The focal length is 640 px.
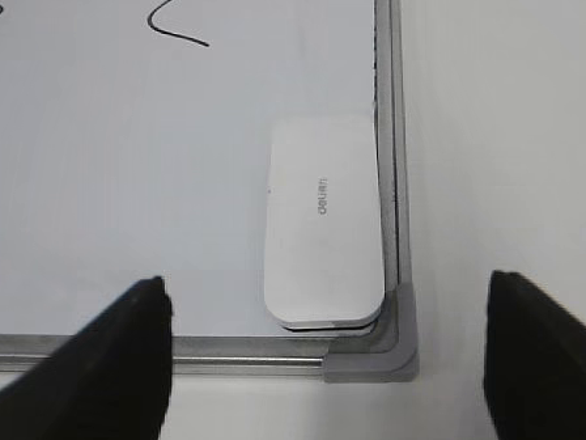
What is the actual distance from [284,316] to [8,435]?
24.7 centimetres

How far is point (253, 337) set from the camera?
34.0 cm

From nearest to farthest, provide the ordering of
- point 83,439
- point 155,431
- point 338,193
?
point 83,439 < point 155,431 < point 338,193

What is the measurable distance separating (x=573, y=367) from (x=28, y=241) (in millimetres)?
363

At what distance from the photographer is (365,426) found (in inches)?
12.55

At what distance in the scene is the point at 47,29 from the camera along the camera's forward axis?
494mm

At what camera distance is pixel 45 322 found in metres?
0.362

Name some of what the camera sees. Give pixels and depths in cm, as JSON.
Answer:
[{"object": "eraser", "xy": [325, 221], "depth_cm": 35.4}]

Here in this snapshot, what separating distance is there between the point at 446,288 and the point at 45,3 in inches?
15.05

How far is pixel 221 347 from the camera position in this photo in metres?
0.338

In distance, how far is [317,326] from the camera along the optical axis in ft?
1.045

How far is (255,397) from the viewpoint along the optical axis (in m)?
0.333

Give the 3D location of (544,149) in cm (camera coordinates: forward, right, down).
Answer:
(39.2, 15.7, -4.4)

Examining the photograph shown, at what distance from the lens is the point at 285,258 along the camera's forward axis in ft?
1.131

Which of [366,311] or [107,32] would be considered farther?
[107,32]

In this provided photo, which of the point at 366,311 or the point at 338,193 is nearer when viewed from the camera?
the point at 366,311

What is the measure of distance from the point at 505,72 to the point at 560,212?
11.5 cm

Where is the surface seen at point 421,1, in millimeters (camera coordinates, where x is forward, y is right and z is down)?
(477, 98, -166)
